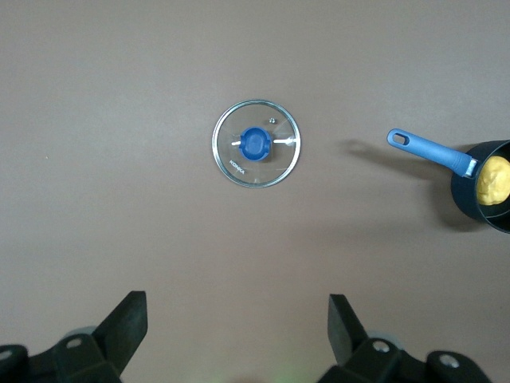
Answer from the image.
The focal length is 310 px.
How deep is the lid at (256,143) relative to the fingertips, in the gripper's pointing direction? 0.403 metres
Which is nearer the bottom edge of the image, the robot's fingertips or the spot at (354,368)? the spot at (354,368)
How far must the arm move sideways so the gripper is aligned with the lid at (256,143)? 0.009 metres right
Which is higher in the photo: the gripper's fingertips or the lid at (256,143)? the lid at (256,143)
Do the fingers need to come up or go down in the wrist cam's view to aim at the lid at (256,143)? up
